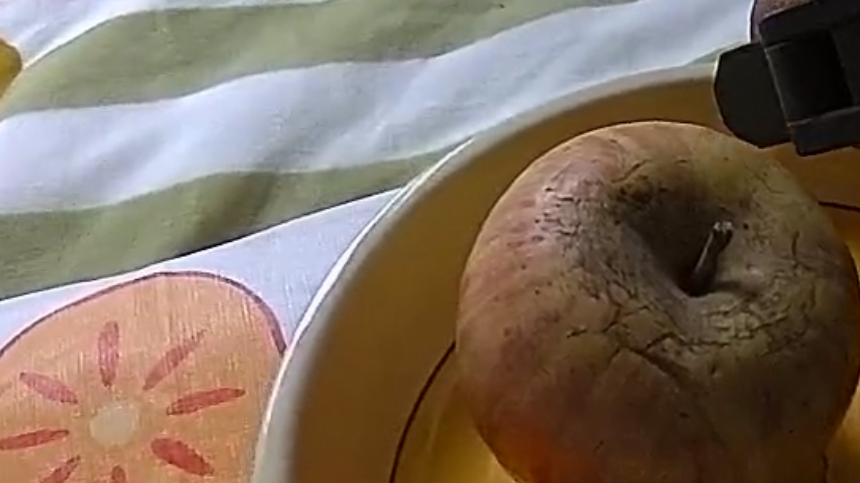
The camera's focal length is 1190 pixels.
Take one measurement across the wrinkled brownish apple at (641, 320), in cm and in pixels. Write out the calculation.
Real size ≈ 6.7 cm
Endpoints: (472, 248), (846, 407)
Size in pixels = √((846 - 472)² + (407 - 248)²) = 406 px
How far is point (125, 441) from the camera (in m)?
0.26
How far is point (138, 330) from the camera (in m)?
0.28
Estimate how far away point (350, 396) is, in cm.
22.2
